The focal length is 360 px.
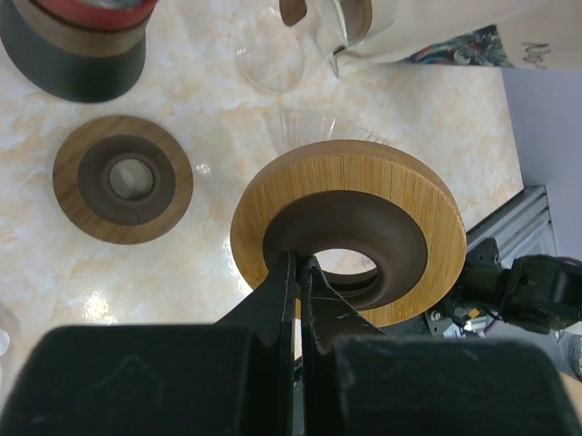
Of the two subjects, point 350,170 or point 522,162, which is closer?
point 350,170

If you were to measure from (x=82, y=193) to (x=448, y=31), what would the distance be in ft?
1.063

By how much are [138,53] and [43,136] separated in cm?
9.1

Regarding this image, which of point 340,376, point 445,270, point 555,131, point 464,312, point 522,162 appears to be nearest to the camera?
point 340,376

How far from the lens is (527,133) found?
0.657 m

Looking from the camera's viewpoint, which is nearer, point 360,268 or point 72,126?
point 72,126

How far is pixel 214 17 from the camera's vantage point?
321 millimetres

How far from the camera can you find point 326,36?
377mm

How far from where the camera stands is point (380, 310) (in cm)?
16.3

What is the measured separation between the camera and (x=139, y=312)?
0.289m

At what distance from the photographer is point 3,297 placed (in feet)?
0.790

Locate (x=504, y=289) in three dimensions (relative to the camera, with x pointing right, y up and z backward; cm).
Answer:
(26.2, -8.9, -44.3)

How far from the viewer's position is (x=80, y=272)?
0.266 meters

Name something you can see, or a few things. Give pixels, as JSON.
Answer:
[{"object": "round wooden ring", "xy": [364, 186]}]

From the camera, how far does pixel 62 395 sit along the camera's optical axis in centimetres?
3.0

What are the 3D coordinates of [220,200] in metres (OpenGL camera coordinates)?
(-0.069, 0.017, -0.326)

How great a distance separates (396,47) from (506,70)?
406 millimetres

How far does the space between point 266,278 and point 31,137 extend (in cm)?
23.6
